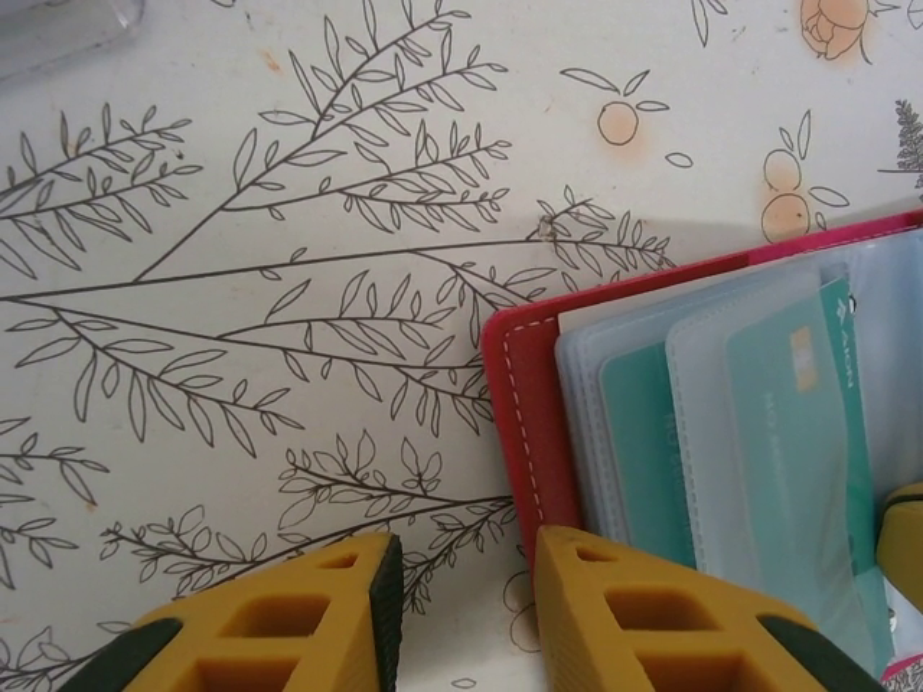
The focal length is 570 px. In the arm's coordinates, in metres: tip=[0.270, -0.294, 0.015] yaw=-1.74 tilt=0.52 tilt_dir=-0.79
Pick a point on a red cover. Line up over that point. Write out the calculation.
Red cover: pixel (521, 335)
Going straight down, the gripper lands at: (455, 544)
Gap right in the picture ≈ 0.011 m
Gap up in the picture ≈ 0.036 m
Picture right, in the arm's axes = (cos(yaw), sin(yaw)) = (cos(-1.74), sin(-1.74)) = (-0.168, -0.986)
Picture up, in the arm's axes = (-sin(yaw), cos(yaw)) = (0.986, -0.168)
Move = gap right × picture right + gap up × picture up = 0.011 × (-0.168, -0.986) + 0.036 × (0.986, -0.168) = (0.034, -0.017) m
Target = tip + move = (0.270, -0.294) + (0.034, -0.017) = (0.304, -0.311) m
Distance to move = √(0.034² + (-0.017)²) = 0.038 m
Already lined up (within 0.02 m)? 0.038 ≥ 0.02, so no
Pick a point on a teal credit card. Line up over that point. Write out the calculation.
Teal credit card: pixel (632, 378)
Going straight down, the gripper lands at: (455, 544)
Gap right in the picture ≈ 0.024 m
Gap up in the picture ≈ 0.030 m
Picture right, in the arm's axes = (cos(yaw), sin(yaw)) = (cos(-1.74), sin(-1.74)) = (-0.168, -0.986)
Picture up, in the arm's axes = (-sin(yaw), cos(yaw)) = (0.986, -0.168)
Move = gap right × picture right + gap up × picture up = 0.024 × (-0.168, -0.986) + 0.030 × (0.986, -0.168) = (0.026, -0.029) m
Target = tip + move = (0.270, -0.294) + (0.026, -0.029) = (0.296, -0.323) m
Distance to move = √(0.026² + (-0.029)²) = 0.039 m
Already lined up (within 0.02 m)? 0.039 ≥ 0.02, so no
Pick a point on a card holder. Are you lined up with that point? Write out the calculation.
Card holder: pixel (757, 400)
Going straight down, the gripper lands at: (455, 544)
Gap right in the picture ≈ 0.049 m
Gap up in the picture ≈ 0.025 m
Picture right, in the arm's axes = (cos(yaw), sin(yaw)) = (cos(-1.74), sin(-1.74)) = (-0.168, -0.986)
Picture up, in the arm's axes = (-sin(yaw), cos(yaw)) = (0.986, -0.168)
Move = gap right × picture right + gap up × picture up = 0.049 × (-0.168, -0.986) + 0.025 × (0.986, -0.168) = (0.016, -0.053) m
Target = tip + move = (0.270, -0.294) + (0.016, -0.053) = (0.286, -0.347) m
Distance to move = √(0.016² + (-0.053)²) = 0.055 m
Lined up (within 0.02 m)? 0.055 ≥ 0.02, so no
